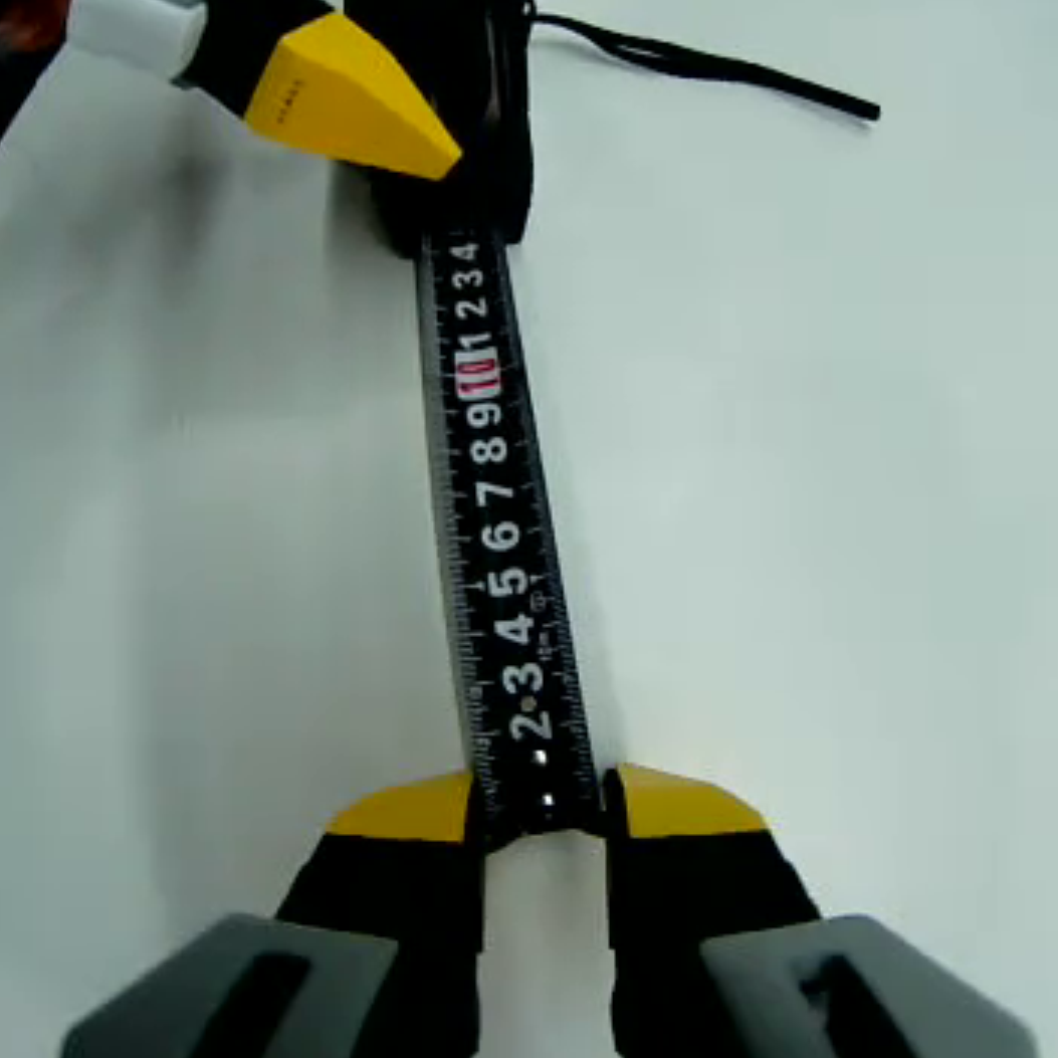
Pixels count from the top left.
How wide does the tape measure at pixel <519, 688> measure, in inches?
0.9
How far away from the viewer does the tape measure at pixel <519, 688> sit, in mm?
115
